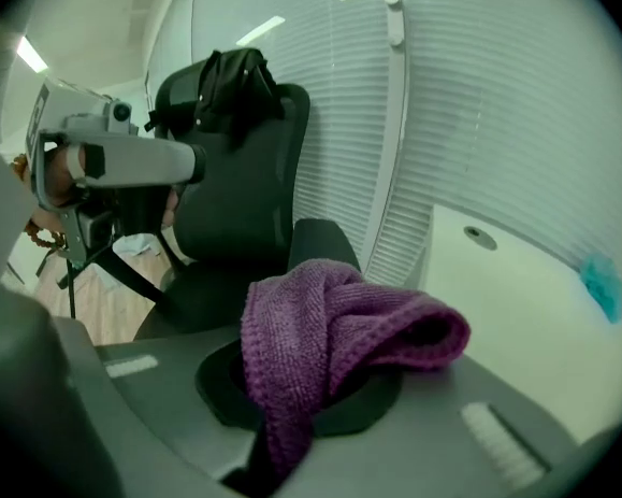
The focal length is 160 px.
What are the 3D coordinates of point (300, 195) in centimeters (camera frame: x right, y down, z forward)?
(-4.0, -20.2, 58.6)

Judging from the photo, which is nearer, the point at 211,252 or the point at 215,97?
the point at 215,97

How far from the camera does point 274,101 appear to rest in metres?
0.310

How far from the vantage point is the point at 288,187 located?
0.421m

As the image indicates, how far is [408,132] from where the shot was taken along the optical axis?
0.918ft

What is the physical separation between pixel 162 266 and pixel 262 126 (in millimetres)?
1527

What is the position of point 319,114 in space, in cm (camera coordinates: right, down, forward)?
(2.7, -38.6, 37.7)

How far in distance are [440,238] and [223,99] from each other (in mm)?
523

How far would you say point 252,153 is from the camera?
37.8cm

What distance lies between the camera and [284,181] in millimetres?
413

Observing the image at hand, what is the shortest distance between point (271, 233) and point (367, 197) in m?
0.305

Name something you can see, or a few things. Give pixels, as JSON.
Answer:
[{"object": "cloth", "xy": [326, 335]}, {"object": "armrest", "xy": [326, 246]}]

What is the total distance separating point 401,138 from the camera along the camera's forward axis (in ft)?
0.940

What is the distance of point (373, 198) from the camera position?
0.423 meters

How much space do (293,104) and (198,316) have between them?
0.635 m

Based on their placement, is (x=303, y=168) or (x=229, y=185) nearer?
(x=229, y=185)

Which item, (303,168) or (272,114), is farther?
(303,168)

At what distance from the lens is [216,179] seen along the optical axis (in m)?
0.403
